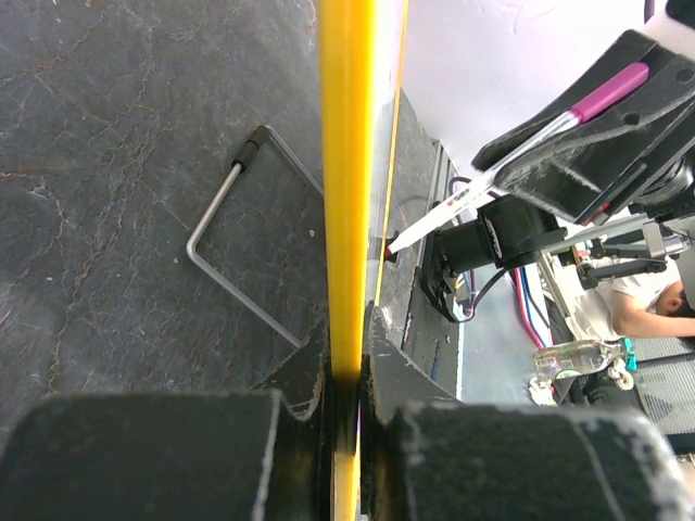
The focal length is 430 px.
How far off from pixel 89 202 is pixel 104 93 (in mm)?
66

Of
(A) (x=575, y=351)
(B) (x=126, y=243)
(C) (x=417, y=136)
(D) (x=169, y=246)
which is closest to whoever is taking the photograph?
(B) (x=126, y=243)

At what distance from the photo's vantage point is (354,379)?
3.65 inches

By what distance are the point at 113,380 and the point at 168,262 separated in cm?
6.7

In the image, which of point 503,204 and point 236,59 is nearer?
point 236,59

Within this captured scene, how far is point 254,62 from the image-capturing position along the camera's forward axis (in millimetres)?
355

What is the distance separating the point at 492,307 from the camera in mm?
745

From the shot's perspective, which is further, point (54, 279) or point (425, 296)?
point (425, 296)

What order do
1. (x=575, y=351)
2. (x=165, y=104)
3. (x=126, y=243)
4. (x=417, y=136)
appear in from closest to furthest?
(x=126, y=243)
(x=165, y=104)
(x=417, y=136)
(x=575, y=351)

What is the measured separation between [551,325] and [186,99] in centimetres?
115.7

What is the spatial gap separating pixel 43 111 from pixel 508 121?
728 millimetres

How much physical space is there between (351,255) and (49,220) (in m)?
0.173

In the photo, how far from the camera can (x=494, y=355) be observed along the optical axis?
66.8cm

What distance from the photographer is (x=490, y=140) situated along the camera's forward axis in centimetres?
79.0

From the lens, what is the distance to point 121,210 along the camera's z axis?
21.1 centimetres

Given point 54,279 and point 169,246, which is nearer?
point 54,279

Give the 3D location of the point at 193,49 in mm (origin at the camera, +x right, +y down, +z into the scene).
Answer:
(-112, -148, 295)

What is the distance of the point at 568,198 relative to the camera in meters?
0.255

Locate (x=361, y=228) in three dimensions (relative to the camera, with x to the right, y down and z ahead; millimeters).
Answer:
(1, -5, 65)

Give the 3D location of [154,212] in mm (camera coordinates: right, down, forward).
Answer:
(-107, -26, 227)

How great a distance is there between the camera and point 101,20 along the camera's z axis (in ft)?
0.775

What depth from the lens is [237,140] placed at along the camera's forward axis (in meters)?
0.304

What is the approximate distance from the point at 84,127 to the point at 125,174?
0.091 ft
